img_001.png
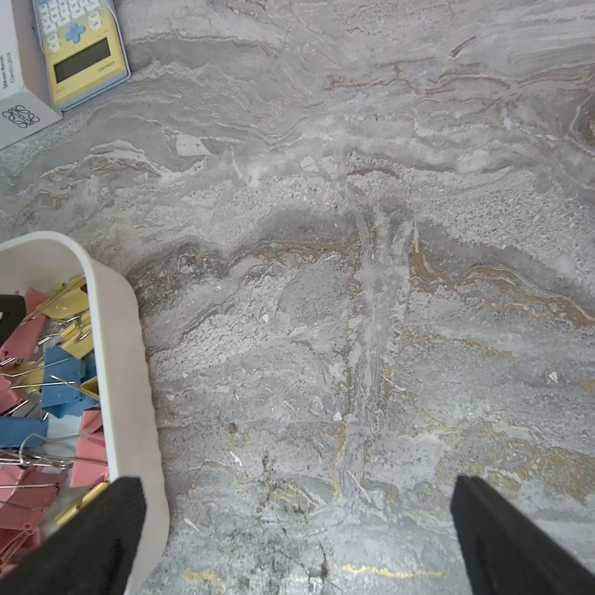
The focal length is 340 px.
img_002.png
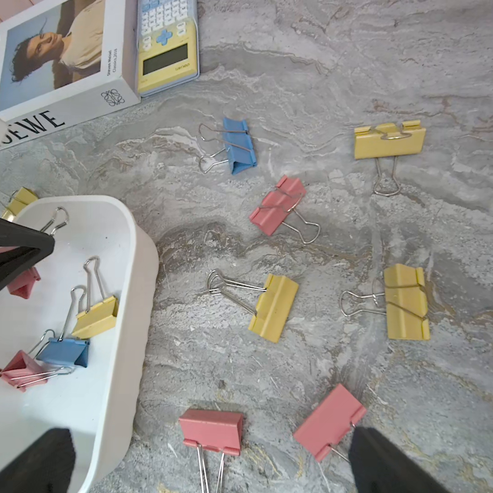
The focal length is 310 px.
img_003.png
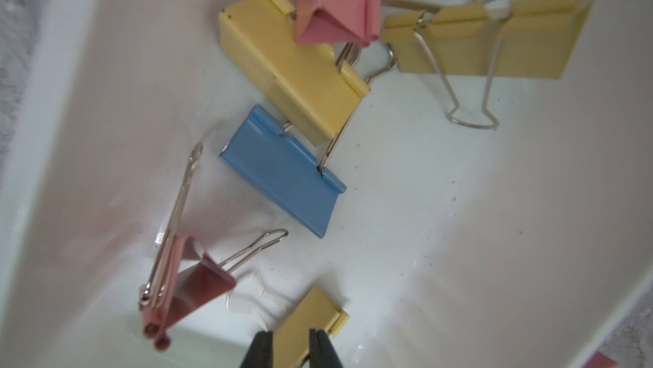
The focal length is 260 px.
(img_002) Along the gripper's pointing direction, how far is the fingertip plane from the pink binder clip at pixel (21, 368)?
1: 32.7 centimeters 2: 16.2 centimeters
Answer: 2
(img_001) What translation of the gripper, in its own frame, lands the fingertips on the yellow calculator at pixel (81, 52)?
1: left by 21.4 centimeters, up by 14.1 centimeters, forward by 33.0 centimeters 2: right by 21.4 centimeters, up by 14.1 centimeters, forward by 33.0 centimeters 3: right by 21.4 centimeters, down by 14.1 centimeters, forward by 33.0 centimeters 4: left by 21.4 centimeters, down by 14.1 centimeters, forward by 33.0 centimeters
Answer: 1
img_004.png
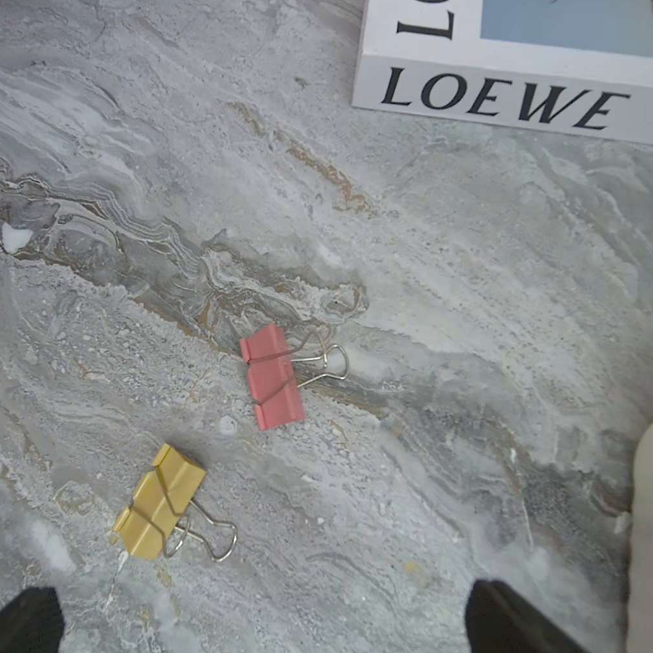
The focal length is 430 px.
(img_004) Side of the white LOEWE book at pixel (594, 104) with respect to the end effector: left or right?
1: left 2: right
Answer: 2
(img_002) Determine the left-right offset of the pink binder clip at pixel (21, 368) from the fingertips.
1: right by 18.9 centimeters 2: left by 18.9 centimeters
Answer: 2
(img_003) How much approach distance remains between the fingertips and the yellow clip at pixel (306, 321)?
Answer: 2.9 centimeters.
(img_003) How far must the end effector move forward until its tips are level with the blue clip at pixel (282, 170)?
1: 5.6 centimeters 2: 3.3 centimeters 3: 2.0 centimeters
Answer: 2
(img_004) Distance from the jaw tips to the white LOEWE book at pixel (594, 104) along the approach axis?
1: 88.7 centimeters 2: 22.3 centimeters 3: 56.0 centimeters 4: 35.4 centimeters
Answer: 2
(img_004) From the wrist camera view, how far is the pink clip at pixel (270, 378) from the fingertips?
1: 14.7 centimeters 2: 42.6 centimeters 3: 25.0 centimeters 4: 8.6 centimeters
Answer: 1
